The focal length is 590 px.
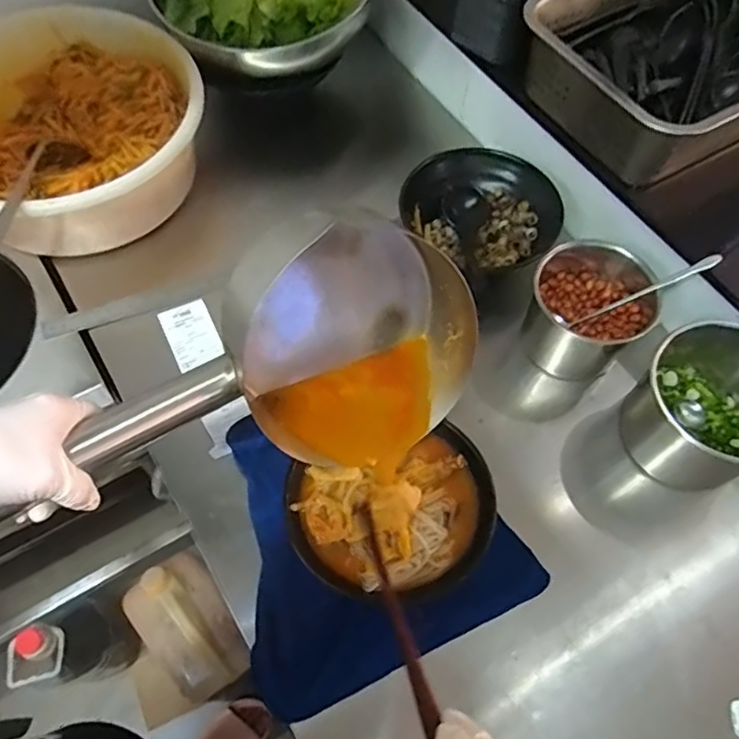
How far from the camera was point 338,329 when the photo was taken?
0.55 meters

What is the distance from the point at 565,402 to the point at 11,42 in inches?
33.77

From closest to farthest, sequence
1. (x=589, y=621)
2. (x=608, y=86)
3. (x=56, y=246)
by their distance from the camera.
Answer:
(x=608, y=86)
(x=56, y=246)
(x=589, y=621)

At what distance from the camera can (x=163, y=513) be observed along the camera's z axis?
1.39 meters

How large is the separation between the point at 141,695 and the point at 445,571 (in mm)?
1000

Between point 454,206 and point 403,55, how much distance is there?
1.079ft

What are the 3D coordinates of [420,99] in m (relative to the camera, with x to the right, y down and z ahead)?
(0.095, -0.485, 1.133)

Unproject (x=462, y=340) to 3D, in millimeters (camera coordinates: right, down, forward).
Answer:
(82, -23, 520)

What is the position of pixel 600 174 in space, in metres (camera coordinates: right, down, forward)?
(0.278, -0.229, 0.738)

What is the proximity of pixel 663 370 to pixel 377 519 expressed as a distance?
37.7cm

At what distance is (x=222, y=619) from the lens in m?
0.99

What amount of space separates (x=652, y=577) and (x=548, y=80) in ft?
2.57

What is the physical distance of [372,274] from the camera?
53.3 centimetres

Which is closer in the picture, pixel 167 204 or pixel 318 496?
pixel 318 496

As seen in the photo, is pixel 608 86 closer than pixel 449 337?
No

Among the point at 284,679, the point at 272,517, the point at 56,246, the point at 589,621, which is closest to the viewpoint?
the point at 284,679

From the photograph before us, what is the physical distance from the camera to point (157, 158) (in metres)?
0.71

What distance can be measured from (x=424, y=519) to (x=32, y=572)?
118.2 cm

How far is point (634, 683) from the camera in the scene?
2.729 feet

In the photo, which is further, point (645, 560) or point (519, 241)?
point (645, 560)

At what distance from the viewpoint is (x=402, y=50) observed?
3.122ft

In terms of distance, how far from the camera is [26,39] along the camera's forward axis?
2.729 ft

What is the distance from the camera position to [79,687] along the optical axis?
1166mm
